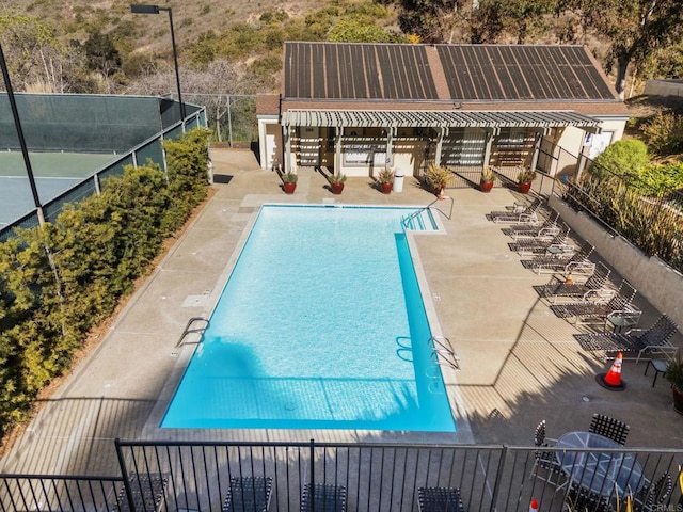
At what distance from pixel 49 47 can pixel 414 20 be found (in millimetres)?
26666

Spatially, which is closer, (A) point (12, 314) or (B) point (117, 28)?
(A) point (12, 314)

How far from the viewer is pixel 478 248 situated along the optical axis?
47.0ft

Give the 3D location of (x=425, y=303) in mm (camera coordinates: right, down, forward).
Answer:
(1989, 1127, 11297)

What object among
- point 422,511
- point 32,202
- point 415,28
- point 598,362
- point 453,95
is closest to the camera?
point 422,511

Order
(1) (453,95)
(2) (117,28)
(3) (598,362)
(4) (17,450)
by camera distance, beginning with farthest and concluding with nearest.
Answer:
1. (2) (117,28)
2. (1) (453,95)
3. (3) (598,362)
4. (4) (17,450)

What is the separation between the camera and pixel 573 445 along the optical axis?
272 inches

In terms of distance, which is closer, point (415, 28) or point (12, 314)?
point (12, 314)

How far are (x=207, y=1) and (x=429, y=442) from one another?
72.0 metres

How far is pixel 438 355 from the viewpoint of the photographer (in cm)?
962

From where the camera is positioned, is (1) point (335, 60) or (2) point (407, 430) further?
(1) point (335, 60)

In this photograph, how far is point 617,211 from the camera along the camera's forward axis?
1358 cm

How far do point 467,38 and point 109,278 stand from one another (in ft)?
108

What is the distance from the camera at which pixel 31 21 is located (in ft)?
101

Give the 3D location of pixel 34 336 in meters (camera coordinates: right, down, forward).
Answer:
(-5.22, 1.37, 8.10)

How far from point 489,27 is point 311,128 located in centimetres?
1964

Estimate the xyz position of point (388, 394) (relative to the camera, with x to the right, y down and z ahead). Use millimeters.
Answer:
(920, 2677, 9219)

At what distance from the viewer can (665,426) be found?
311 inches

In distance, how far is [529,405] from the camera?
8.31m

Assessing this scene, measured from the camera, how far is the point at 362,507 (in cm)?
644

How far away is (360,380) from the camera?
953cm

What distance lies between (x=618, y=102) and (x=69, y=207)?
20.7 m

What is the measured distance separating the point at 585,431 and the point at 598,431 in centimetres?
41
